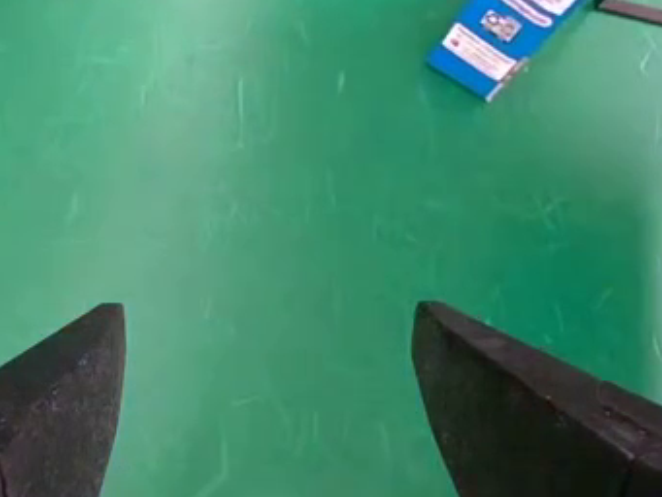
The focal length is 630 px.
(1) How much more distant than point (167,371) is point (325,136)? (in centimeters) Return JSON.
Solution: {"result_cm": 5.9}
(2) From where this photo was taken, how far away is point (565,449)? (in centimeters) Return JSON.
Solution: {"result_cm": 7.4}
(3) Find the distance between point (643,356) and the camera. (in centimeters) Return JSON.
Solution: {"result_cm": 34.4}
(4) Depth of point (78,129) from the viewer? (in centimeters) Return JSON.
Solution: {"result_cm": 30.7}
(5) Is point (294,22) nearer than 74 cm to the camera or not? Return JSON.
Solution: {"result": true}
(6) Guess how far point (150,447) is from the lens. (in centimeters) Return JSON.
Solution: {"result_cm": 27.0}
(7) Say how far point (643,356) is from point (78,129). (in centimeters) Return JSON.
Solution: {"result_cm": 30.7}
